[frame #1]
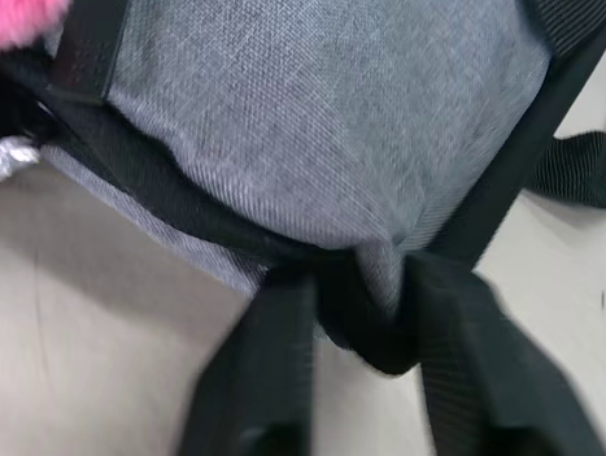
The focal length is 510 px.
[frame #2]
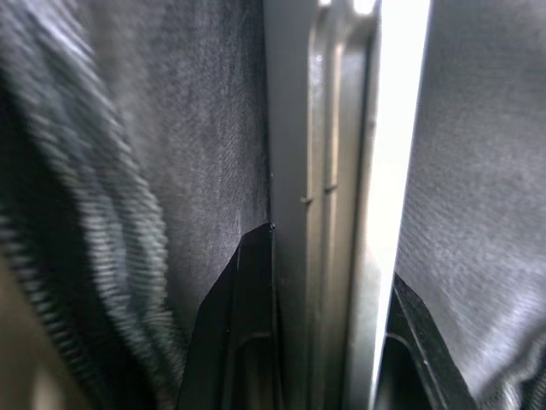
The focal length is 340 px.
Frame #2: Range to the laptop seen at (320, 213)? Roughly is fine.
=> roughly 55mm
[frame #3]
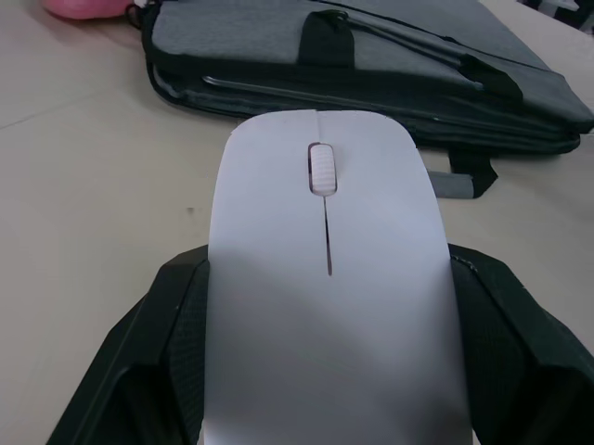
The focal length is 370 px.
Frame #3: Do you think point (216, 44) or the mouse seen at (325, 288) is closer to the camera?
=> the mouse seen at (325, 288)
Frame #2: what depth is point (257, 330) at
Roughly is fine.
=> roughly 62mm
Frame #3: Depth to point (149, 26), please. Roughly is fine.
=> roughly 252mm
